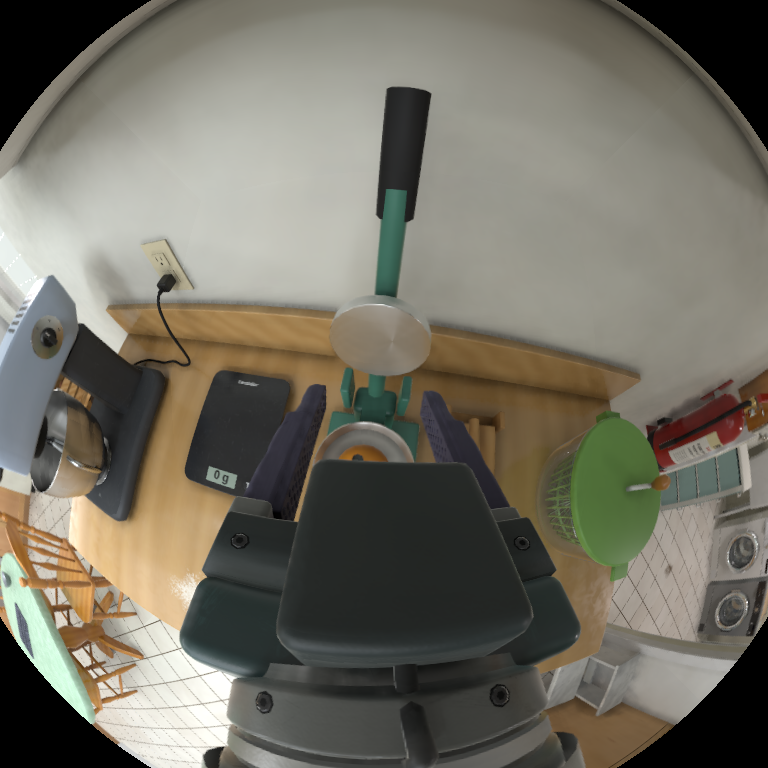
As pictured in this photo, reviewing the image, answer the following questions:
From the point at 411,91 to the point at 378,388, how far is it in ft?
0.832

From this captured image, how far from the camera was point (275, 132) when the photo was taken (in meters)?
0.166

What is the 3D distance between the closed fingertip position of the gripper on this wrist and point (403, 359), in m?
0.071

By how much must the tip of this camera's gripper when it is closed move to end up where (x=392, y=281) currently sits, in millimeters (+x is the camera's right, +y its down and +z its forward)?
(12, -84, 18)

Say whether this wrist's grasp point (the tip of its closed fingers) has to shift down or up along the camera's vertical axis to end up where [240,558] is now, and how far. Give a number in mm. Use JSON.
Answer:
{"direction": "down", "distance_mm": 28}

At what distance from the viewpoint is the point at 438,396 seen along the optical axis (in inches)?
6.26

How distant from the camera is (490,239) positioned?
10.24 inches

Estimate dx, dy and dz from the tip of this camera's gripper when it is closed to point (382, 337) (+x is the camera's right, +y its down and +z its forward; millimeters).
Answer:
(5, -46, 42)

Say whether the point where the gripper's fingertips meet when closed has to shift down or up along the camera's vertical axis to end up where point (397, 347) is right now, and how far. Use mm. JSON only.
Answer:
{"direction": "up", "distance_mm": 39}

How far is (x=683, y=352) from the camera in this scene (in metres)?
0.308

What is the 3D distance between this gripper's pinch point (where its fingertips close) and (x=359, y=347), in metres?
0.070

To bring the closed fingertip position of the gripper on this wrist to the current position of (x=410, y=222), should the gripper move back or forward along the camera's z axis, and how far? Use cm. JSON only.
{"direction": "forward", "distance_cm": 9.2}

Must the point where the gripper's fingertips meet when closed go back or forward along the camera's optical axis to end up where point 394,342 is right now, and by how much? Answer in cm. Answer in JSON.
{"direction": "forward", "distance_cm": 4.5}

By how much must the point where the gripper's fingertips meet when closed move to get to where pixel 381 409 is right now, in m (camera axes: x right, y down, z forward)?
(0.003, 0.020, 0.149)

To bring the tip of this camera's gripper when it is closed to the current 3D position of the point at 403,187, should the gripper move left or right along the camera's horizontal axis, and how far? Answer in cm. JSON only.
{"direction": "right", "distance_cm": 1.8}

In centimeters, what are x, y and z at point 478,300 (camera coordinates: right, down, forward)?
(13.2, -11.7, 35.2)

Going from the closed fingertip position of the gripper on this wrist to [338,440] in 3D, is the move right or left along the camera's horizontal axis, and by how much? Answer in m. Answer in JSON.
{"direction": "left", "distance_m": 0.044}

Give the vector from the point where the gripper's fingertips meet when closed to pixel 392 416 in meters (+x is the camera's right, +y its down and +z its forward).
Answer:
(0.016, 0.029, 0.154)
